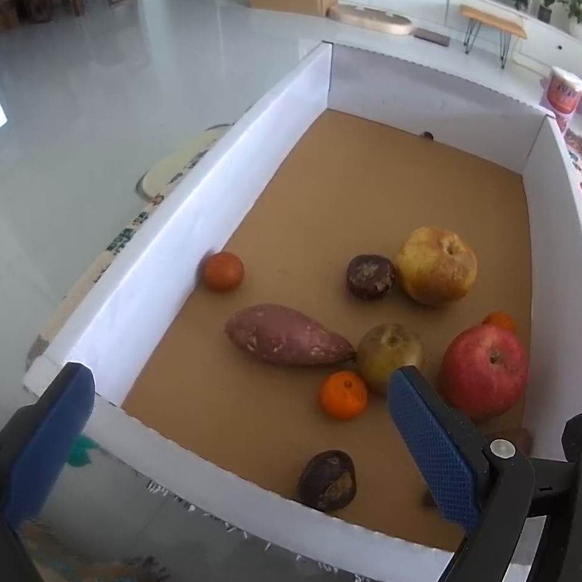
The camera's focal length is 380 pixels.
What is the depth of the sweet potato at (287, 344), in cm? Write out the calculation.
Physical size ~ 3.7 cm
Edges: (281, 365), (298, 311)
Size in the image = sqrt((298 - 281)**2 + (365 - 311)**2) = 57 px
Depth = focal length * physical size / size in the image = 380 * 3.7 / 57 = 24.7 cm
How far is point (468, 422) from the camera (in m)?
0.07
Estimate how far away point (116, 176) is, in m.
1.28
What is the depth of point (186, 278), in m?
0.28
